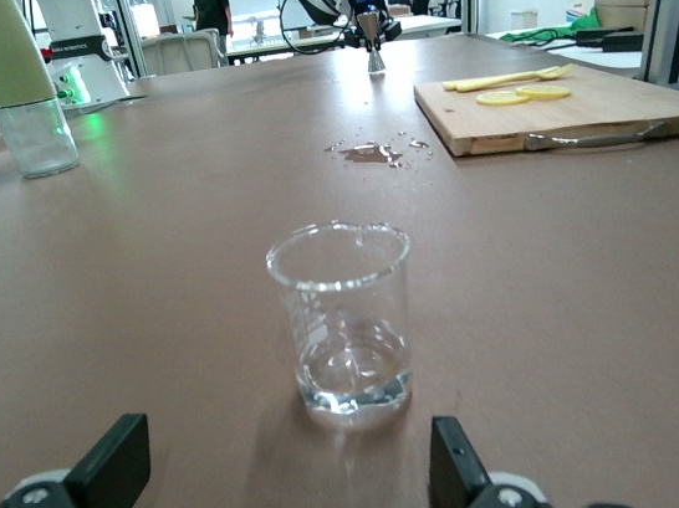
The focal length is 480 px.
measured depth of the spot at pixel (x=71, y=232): 37.7 cm.
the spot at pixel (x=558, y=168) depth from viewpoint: 37.6 cm.
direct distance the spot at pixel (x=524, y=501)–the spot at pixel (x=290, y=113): 68.0 cm.
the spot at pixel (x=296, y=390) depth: 18.8 cm.
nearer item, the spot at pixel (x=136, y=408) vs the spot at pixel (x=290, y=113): The spot at pixel (x=136, y=408).
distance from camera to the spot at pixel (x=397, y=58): 121.5 cm.
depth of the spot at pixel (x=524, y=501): 10.3 cm.
